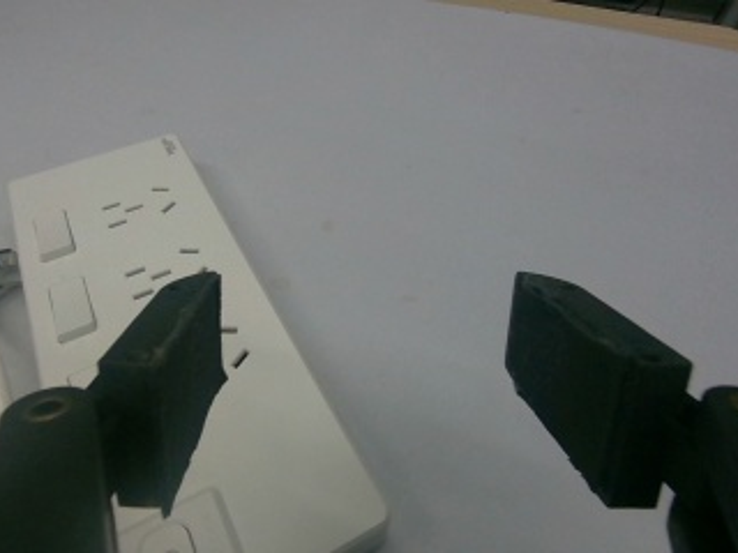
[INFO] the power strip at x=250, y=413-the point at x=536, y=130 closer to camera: power strip at x=250, y=413
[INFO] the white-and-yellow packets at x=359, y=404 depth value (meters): no white-and-yellow packets visible
